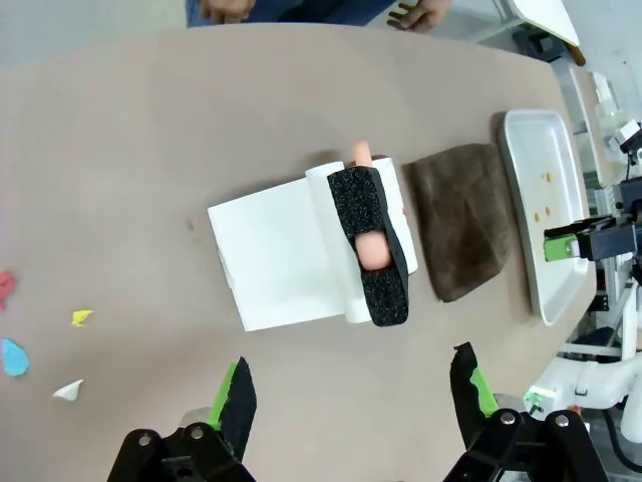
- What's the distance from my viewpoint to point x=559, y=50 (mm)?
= 2340
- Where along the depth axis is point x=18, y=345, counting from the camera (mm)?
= 189
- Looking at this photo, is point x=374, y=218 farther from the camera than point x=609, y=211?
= nope
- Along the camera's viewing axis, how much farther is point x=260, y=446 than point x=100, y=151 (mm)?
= 57
